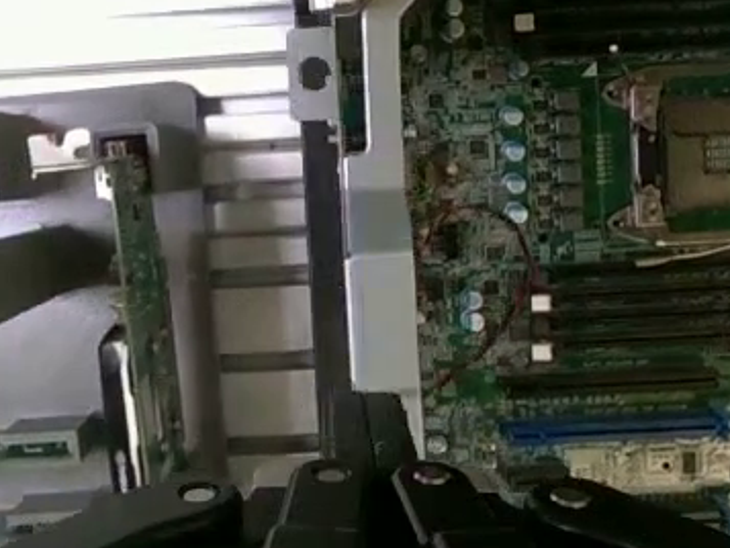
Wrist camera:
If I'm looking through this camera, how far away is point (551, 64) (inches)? 13.5 inches
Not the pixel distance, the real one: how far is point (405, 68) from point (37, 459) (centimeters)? 23.4 centimeters
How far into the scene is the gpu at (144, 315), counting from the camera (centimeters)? 30.6 centimeters
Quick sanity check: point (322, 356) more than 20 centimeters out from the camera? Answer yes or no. Yes
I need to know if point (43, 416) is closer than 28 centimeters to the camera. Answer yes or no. No
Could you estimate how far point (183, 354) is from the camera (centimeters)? 37.1 centimeters
